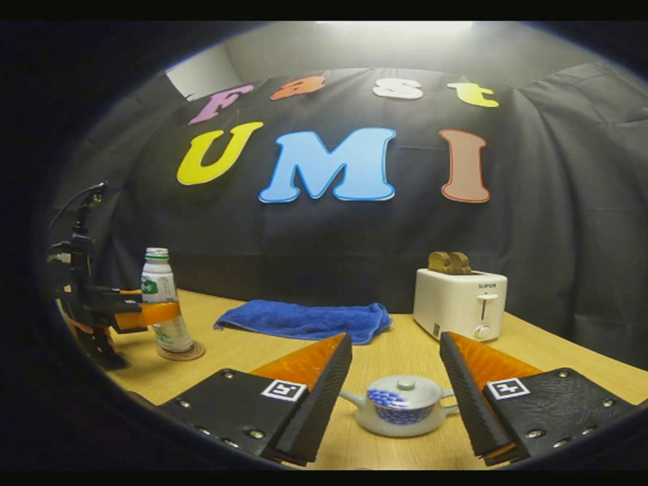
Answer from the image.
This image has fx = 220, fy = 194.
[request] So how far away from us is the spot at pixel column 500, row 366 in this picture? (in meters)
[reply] The estimated depth of the spot at pixel column 500, row 366 from the camera is 0.063m.
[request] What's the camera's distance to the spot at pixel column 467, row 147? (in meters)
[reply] The spot at pixel column 467, row 147 is at a depth of 0.508m.
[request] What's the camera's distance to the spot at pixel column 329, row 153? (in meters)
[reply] The spot at pixel column 329, row 153 lies at roughly 0.596m from the camera.
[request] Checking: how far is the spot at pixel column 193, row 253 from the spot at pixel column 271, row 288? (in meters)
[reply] The spot at pixel column 271, row 288 lies at a distance from the spot at pixel column 193, row 253 of about 0.343m.
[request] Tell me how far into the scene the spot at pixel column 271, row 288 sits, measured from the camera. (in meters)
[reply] The camera is separated from the spot at pixel column 271, row 288 by 0.629m.
